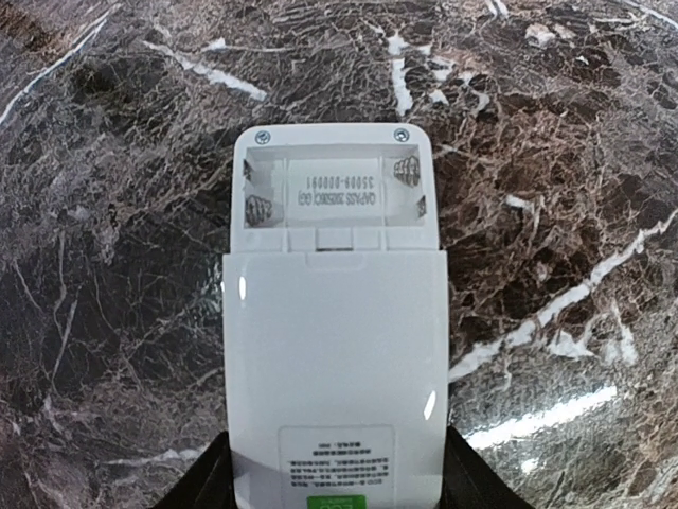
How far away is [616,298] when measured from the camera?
0.352 feet

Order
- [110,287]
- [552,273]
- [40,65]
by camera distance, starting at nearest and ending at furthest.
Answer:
[552,273] < [110,287] < [40,65]

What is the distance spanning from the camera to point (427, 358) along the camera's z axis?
8.1 cm

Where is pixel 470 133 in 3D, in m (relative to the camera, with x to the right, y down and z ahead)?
(0.051, -0.045, 0.121)

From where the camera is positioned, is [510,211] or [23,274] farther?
[23,274]

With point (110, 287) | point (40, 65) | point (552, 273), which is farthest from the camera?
point (40, 65)

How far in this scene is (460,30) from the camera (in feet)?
0.413

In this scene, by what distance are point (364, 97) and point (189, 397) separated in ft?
0.432

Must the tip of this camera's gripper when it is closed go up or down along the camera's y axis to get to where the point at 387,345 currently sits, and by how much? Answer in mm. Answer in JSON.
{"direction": "up", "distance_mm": 34}

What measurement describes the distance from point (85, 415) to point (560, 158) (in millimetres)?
229

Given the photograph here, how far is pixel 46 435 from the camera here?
132 mm

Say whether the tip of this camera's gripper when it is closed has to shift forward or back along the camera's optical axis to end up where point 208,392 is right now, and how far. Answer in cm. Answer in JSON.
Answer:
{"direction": "forward", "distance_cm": 3.1}

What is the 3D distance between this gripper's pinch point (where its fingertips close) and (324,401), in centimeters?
2.4

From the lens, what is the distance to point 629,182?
11.0 centimetres

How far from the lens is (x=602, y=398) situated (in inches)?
4.09

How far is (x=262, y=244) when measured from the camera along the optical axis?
85 mm

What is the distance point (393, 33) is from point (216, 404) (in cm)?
16.2

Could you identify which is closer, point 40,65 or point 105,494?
point 105,494

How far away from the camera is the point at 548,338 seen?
11.0cm

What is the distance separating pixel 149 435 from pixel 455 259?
13.7 centimetres

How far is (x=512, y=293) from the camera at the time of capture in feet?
0.373

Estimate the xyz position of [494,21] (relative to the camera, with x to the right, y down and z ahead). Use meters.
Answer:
(0.071, -0.102, 0.124)

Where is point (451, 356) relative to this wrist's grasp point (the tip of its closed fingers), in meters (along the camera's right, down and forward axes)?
(0.038, -0.020, 0.022)

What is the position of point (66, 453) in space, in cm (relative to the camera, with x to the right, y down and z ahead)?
(-13.2, 9.9, 13.0)

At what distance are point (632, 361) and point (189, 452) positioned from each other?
179mm
